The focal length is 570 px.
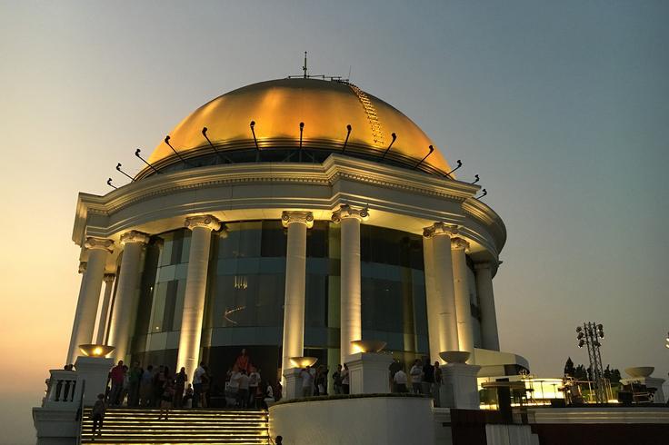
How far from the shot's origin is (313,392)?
20812 millimetres

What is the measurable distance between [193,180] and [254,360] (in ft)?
32.1

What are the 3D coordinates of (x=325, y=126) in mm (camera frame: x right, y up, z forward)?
(-498, 5532, 32719)

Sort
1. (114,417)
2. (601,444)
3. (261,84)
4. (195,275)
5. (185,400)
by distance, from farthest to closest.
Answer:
(261,84) → (195,275) → (185,400) → (114,417) → (601,444)

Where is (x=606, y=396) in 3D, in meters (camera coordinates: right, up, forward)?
(10.02, -6.41, 20.88)

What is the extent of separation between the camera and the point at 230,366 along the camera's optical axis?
2736 cm

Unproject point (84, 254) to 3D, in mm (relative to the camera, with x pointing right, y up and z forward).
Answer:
(-15811, -2037, 35812)

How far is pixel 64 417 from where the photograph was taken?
19.1 metres

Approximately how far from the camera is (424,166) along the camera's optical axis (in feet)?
113

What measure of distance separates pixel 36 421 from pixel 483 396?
15.9m

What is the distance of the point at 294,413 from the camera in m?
19.0

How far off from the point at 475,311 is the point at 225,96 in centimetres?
2104

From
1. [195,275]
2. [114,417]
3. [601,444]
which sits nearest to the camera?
[601,444]

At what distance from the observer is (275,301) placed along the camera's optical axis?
28.4 m

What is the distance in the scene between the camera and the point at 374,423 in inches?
638

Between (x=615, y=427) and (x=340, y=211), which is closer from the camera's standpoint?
(x=615, y=427)

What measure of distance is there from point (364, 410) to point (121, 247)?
22.3 meters

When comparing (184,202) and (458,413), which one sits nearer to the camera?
(458,413)

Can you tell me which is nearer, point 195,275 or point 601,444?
point 601,444

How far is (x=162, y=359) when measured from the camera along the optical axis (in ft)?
95.3

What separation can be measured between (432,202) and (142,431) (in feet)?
59.9

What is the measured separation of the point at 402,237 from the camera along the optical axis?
3156 cm

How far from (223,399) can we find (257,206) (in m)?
9.42
